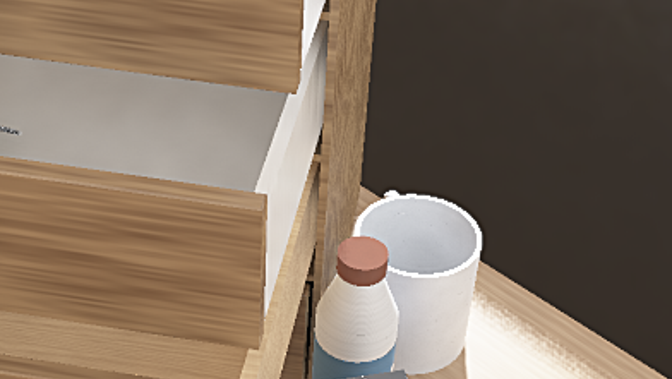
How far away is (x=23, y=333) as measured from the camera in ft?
2.299

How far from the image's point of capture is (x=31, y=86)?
73.3 centimetres

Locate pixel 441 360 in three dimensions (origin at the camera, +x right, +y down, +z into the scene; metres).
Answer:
(0.075, 0.121, 0.834)

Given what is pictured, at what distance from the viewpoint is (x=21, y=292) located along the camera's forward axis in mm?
570

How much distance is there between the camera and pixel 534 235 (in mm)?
1273

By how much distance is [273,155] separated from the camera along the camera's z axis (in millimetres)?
574

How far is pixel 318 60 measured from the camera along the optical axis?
65.5 cm

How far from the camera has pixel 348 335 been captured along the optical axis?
2.289ft

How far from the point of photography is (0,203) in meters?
0.537

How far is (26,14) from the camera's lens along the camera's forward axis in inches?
22.36
